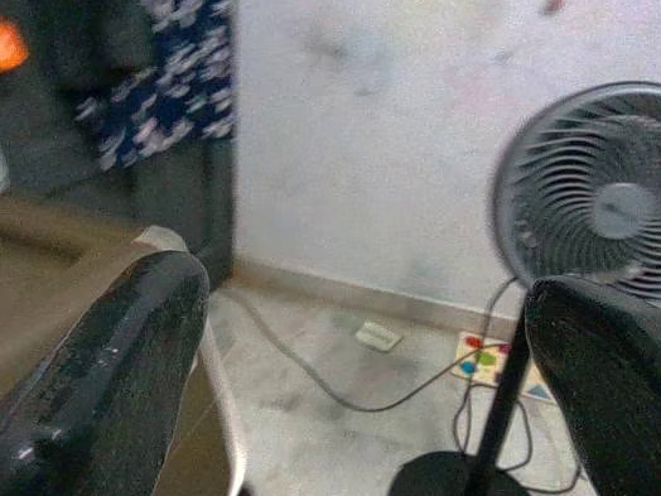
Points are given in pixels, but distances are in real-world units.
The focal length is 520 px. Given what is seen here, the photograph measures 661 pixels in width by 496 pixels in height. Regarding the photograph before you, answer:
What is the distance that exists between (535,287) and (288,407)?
1.072 meters

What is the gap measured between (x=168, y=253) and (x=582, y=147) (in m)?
0.540

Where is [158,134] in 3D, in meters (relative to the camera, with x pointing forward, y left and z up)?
(0.963, 0.323, 0.212)

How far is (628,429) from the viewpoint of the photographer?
70 mm

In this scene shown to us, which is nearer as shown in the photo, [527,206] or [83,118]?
[527,206]

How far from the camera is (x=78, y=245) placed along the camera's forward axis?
0.306 metres

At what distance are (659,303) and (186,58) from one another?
3.001 feet

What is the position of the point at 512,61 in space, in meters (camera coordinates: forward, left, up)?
(1.141, -0.405, 0.416)

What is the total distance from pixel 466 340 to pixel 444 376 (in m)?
0.170

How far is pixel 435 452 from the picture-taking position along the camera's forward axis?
1008 mm

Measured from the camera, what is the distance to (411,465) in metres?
0.973

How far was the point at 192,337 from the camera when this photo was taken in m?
0.096

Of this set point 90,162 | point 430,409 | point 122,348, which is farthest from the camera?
point 430,409

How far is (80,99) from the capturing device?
82.2 cm

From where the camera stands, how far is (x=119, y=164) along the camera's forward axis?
883mm

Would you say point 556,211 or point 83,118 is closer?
point 556,211

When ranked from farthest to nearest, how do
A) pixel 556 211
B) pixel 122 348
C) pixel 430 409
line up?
1. pixel 430 409
2. pixel 556 211
3. pixel 122 348

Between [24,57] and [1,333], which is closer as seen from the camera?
[1,333]

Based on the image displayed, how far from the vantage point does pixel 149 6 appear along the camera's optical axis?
2.919 feet

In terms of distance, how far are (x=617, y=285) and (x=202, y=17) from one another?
0.881m

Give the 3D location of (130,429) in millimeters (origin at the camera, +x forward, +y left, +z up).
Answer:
(67, 26, -24)

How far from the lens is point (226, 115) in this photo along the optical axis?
3.616 ft

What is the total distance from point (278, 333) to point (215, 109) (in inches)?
22.72
